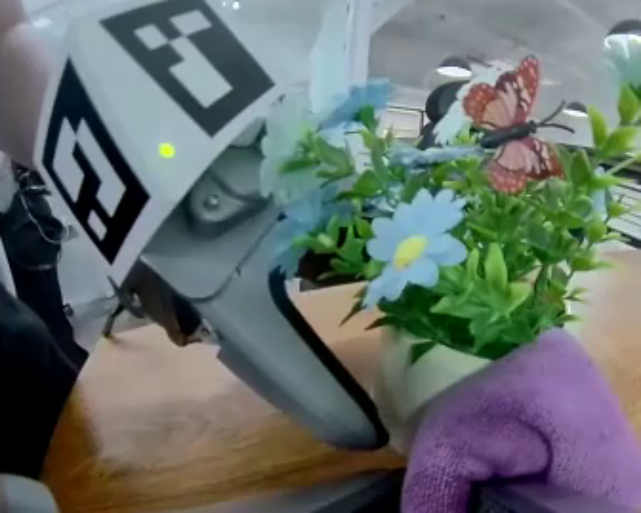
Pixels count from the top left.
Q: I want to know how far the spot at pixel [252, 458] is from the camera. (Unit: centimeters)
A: 14.8 cm
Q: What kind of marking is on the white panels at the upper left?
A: Black and white square marker patterns
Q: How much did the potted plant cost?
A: Can't tell from the photo
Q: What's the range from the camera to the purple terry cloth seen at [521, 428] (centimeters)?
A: 6.3 cm
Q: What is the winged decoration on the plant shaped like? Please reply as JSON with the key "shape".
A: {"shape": "butterfly"}
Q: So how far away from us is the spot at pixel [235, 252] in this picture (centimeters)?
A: 11.7 cm
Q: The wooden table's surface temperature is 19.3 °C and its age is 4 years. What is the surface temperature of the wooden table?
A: The wooden table's surface temperature is 19.3 °C.
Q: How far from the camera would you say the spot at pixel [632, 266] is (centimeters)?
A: 32.7 cm
